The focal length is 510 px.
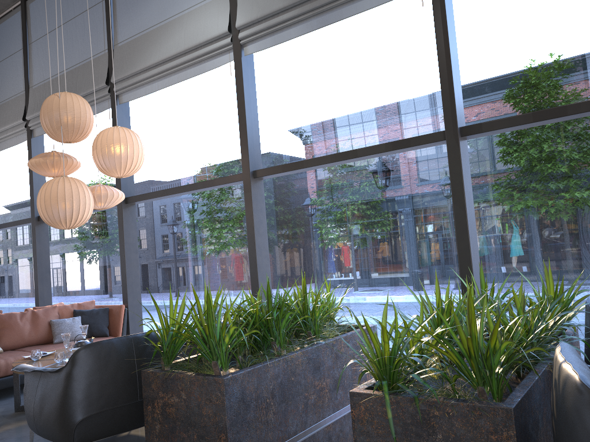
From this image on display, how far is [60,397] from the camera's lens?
3041 millimetres

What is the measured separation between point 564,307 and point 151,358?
271 centimetres

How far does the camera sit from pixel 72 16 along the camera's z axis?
6.93 metres

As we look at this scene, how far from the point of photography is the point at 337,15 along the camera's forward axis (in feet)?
14.8

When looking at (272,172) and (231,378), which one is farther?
(272,172)

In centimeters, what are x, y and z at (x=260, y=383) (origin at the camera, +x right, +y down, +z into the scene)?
(-20, 95, 298)

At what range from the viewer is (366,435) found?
225 centimetres

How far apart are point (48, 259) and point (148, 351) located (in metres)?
4.98

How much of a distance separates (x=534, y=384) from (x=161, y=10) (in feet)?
17.9

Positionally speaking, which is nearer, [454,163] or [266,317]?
[266,317]

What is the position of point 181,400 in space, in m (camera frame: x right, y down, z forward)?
(-0.65, 1.03, 2.94)

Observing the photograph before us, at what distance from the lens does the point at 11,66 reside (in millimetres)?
7900

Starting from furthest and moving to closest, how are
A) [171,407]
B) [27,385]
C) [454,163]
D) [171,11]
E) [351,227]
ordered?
[351,227], [171,11], [454,163], [27,385], [171,407]

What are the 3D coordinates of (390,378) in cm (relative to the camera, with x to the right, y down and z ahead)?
(43, 71, 232)

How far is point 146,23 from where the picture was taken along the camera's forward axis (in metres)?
6.01

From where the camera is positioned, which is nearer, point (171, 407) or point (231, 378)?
point (231, 378)

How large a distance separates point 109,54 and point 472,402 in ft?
19.7

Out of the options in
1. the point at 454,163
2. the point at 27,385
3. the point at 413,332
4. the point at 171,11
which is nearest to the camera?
the point at 413,332

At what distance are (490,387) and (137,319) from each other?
5006 millimetres

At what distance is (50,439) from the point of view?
3104 mm

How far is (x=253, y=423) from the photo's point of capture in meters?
2.90

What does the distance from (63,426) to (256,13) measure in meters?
3.89

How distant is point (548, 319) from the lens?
247 centimetres
